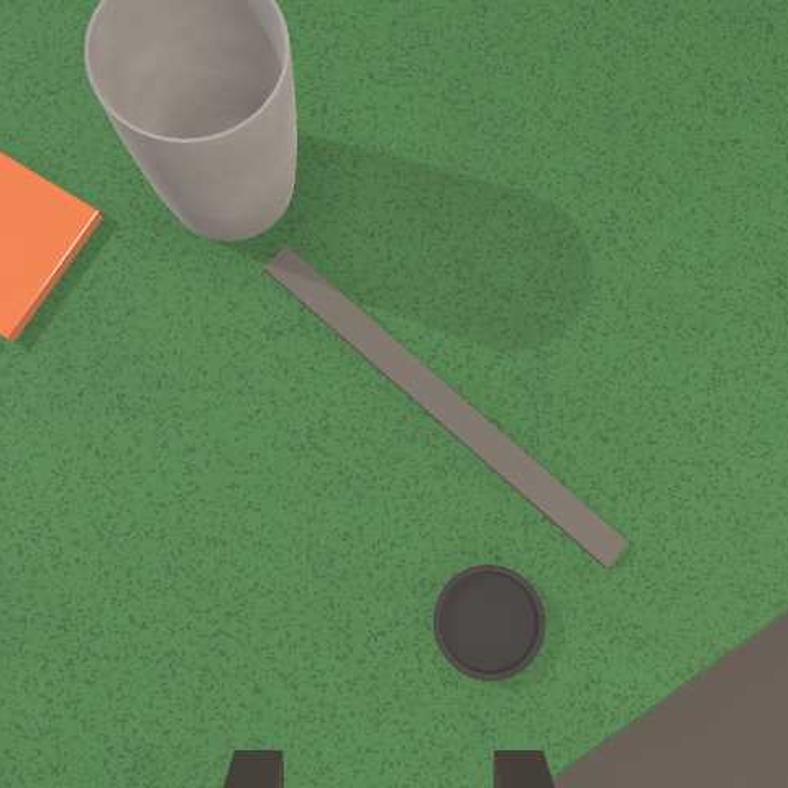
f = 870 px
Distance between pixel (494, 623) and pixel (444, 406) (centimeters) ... 10.3cm
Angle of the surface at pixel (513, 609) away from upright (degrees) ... 90°
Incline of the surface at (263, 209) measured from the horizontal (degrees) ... 86°
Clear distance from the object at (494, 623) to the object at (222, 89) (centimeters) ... 19.0cm
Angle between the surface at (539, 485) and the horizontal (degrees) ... 0°
